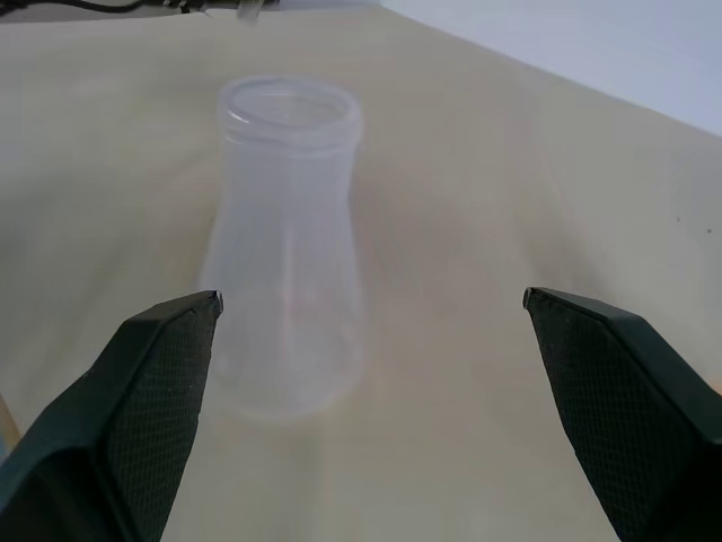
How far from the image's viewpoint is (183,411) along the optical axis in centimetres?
7.8

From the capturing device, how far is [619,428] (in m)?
0.067

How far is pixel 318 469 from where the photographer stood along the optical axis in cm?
17.6

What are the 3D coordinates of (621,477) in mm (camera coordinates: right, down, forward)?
(41, 31, 67)

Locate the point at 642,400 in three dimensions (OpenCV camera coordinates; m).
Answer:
(0.041, 0.018, 0.063)

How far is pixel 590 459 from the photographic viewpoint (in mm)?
75

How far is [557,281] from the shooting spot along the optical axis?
282mm

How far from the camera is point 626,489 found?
0.066 meters

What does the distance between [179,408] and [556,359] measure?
0.071 metres

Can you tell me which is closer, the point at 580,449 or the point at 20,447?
the point at 20,447

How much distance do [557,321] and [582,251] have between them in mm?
251

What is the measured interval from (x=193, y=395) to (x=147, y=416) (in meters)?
0.020

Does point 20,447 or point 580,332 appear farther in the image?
point 580,332

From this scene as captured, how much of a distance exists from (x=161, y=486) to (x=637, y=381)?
0.073 meters

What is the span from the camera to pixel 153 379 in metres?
0.067

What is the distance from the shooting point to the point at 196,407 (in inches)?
3.41

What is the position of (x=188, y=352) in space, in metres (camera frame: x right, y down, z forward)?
(-0.031, 0.015, 0.082)

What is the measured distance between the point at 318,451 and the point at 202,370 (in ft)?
0.350

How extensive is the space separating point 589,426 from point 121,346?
0.077m

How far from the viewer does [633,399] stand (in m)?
0.064
